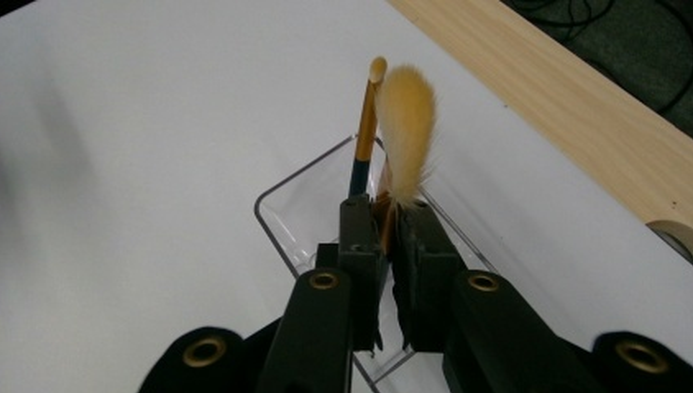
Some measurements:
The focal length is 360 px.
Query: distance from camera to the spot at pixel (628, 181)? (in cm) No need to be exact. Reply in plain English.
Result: The spot at pixel (628, 181) appears at a camera distance of 26 centimetres.
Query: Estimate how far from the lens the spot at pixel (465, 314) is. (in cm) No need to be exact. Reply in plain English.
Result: The depth of the spot at pixel (465, 314) is 7 centimetres.
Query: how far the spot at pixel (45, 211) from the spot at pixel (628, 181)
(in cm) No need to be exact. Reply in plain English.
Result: As the crow flies, the spot at pixel (45, 211) to the spot at pixel (628, 181) is 45 centimetres.
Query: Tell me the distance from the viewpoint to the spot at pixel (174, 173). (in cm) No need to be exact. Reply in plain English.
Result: The range from the camera to the spot at pixel (174, 173) is 28 centimetres.
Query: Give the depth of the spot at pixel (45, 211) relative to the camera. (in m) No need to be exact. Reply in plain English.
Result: The spot at pixel (45, 211) lies at roughly 0.28 metres from the camera.
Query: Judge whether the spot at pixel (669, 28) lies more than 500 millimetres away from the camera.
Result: Yes.
